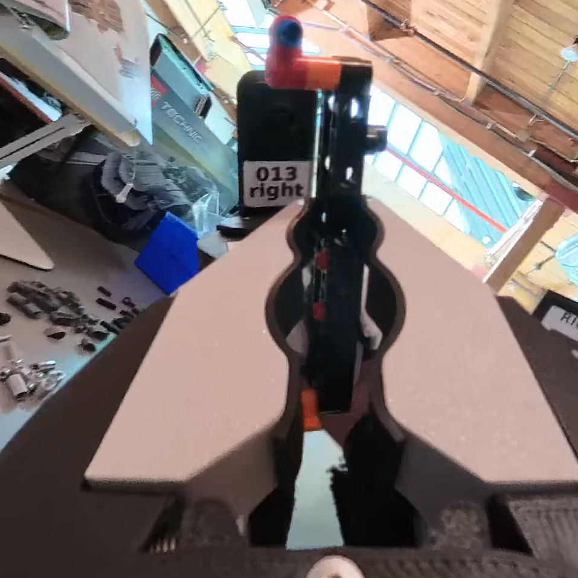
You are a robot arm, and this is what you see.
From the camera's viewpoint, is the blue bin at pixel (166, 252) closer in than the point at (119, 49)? No
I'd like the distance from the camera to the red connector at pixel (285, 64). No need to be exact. Looks like 0.10m.
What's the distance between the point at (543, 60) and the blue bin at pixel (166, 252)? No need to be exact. 3.97m or so.
